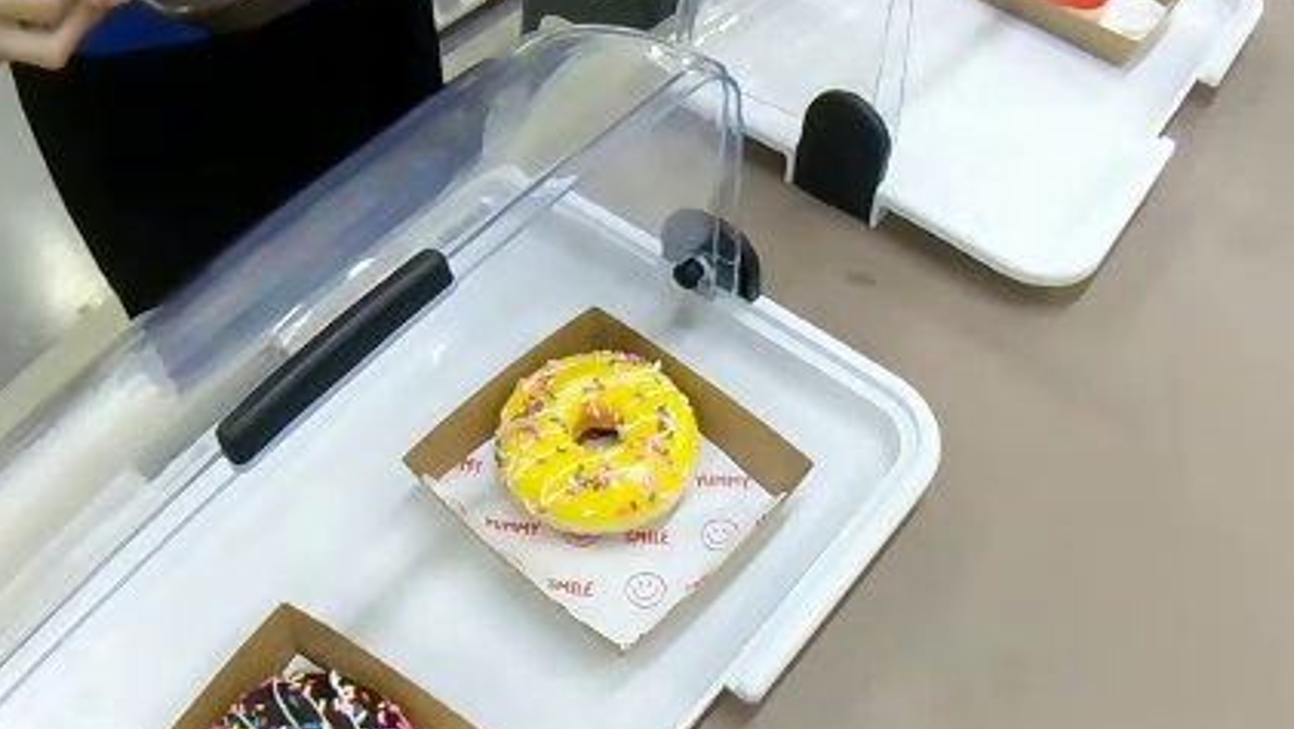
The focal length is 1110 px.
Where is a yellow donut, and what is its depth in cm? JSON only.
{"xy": [625, 484], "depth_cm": 49.0}
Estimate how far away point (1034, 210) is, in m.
0.625
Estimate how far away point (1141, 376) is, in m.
0.574
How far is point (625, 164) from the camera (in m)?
0.451
